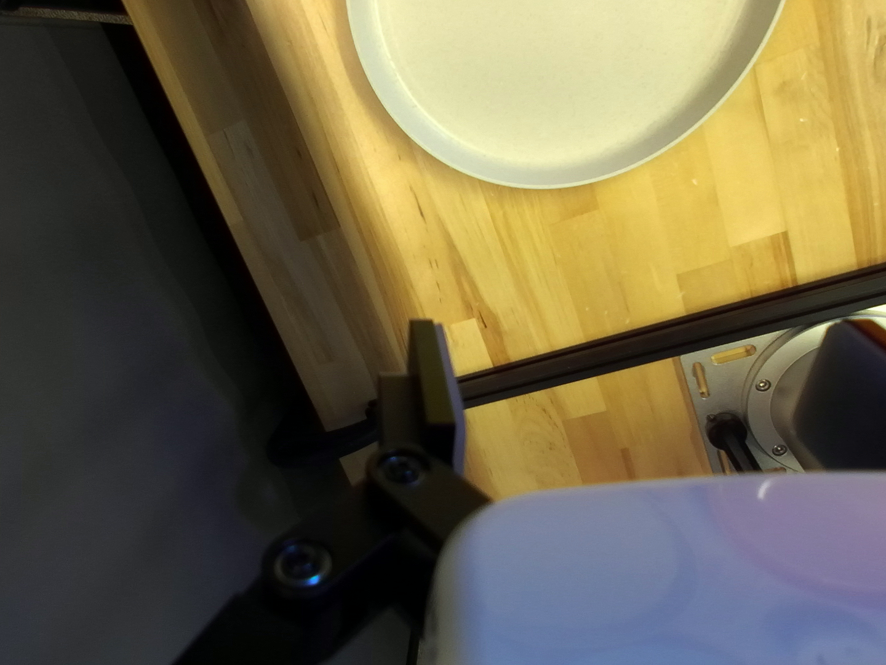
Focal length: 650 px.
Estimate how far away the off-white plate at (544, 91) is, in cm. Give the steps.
Physical size ~ 21.4 cm
Edge pixels: (376, 94), (728, 94)
Apparent size = 728 - 376 = 352 px
Depth = focal length * physical size / apparent size = 650 * 21.4 / 352 = 39.5 cm
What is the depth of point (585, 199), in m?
0.441
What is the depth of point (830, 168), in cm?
40.4
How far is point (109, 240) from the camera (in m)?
0.538
